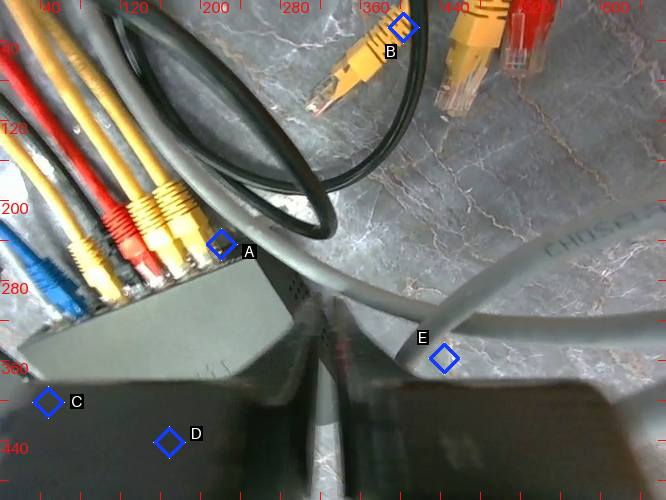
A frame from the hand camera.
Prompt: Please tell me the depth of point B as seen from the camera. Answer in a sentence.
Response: Point B has a depth from the camera of 5.0 in.

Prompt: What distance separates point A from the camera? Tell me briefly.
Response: The scene depth at point A is 7.5 in.

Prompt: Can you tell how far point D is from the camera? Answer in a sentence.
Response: Along the camera's viewing axis, point D is 1.2 in out.

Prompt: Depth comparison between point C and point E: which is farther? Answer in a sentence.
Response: Seen from the camera, of point C and point E the further one is point E.

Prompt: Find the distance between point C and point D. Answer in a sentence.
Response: Measured point to point, point C and point D are 0.4 in apart.

